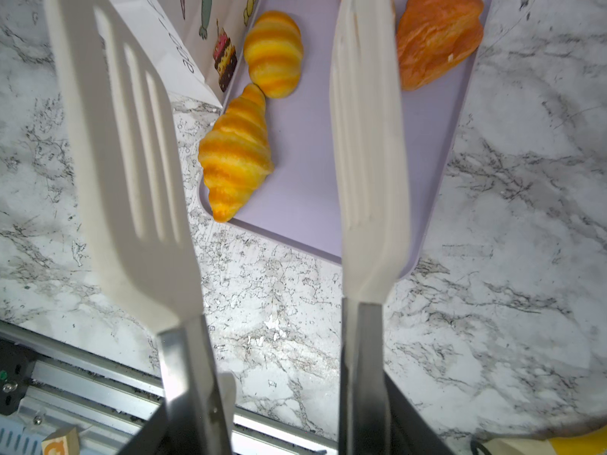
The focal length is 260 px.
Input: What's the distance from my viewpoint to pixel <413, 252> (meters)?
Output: About 0.302 m from the camera.
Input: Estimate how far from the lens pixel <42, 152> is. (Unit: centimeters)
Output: About 30.3 cm.
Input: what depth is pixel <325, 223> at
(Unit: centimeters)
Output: The camera is 30.7 cm from pixel <325, 223>.
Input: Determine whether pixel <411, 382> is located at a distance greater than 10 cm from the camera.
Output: Yes
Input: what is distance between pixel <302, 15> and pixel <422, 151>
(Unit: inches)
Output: Roughly 8.6 in.
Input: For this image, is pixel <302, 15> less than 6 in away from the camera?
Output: No
